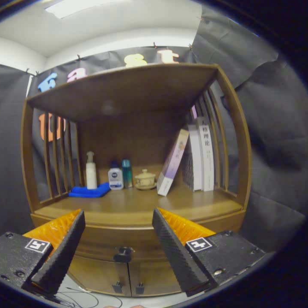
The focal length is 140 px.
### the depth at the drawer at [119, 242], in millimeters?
about 227 millimeters

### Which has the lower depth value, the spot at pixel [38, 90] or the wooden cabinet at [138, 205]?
the wooden cabinet at [138, 205]

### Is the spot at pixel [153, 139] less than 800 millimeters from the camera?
yes

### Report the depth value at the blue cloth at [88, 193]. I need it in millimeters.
about 435 millimeters

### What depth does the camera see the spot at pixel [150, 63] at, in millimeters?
about 929 millimeters

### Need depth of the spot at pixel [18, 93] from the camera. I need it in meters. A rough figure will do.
about 0.69 meters

